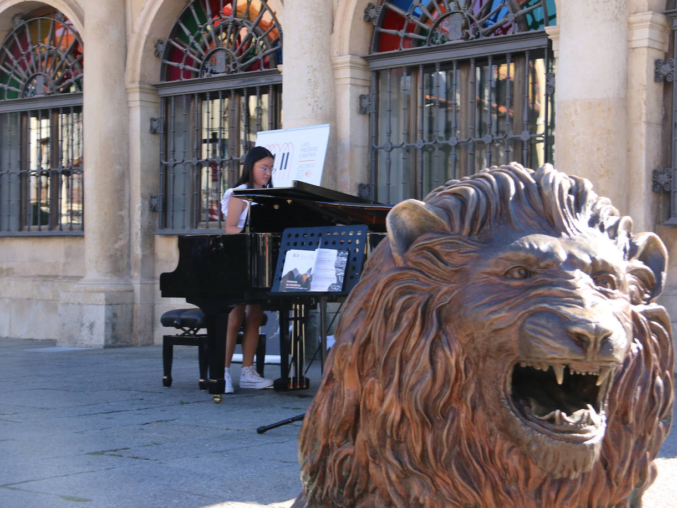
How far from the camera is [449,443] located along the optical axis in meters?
1.65

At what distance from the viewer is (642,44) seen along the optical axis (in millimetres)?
7706

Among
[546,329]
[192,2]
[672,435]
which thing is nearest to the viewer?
[546,329]

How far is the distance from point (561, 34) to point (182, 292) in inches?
147

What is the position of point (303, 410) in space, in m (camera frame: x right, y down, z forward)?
(-0.22, 0.97, 5.86)

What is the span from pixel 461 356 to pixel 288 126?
25.8 feet

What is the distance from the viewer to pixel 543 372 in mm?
1688

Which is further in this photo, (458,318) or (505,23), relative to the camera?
(505,23)

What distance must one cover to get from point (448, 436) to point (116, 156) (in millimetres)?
10177

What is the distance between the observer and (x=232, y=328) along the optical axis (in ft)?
21.9

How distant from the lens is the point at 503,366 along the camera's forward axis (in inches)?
63.4

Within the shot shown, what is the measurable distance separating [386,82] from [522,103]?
159cm

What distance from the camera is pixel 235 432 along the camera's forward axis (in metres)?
5.16

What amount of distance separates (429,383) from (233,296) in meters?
4.53

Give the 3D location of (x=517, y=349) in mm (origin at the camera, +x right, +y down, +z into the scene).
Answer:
(300, 161, 1596)

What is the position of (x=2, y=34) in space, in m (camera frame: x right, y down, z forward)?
(-4.69, -3.06, 13.18)

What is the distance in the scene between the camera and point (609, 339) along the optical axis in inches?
60.2

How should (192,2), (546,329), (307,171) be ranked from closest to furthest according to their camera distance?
(546,329)
(307,171)
(192,2)

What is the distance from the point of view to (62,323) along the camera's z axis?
11546mm

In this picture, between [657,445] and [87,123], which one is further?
[87,123]

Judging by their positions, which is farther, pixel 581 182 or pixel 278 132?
pixel 278 132

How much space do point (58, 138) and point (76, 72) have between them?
955 millimetres

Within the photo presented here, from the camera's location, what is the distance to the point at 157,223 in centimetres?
1160
